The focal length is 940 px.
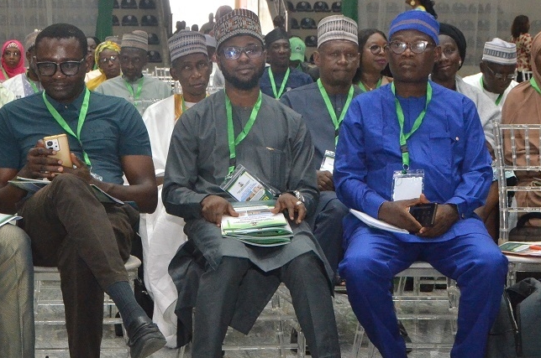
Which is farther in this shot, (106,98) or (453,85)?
(453,85)

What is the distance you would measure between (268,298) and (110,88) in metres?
3.47

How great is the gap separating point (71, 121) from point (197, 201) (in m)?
0.60

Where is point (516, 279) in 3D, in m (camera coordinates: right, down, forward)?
(1.03, 0.43, 4.01)

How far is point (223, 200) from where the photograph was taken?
3503 mm

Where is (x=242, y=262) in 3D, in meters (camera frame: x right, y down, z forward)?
(-0.10, 0.30, 3.36)

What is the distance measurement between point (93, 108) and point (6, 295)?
2.77 ft

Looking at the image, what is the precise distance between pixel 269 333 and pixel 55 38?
1771mm

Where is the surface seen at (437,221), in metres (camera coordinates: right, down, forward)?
(0.63, 0.16, 3.58)

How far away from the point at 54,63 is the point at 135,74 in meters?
3.26

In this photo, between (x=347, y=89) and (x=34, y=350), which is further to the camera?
(x=347, y=89)

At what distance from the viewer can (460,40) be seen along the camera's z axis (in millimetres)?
5090

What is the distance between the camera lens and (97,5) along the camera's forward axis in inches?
651

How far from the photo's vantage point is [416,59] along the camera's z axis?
3.81m

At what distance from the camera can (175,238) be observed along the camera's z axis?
4163 millimetres

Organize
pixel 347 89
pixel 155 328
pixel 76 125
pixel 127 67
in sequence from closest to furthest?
pixel 155 328
pixel 76 125
pixel 347 89
pixel 127 67

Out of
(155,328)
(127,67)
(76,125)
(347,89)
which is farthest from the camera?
(127,67)

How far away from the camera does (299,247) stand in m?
3.39

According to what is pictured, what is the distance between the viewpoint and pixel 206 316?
10.9 feet

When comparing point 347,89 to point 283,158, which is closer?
point 283,158

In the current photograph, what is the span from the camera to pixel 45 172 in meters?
3.33

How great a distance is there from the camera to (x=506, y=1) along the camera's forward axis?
668 inches

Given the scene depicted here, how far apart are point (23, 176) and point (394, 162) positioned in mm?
1451
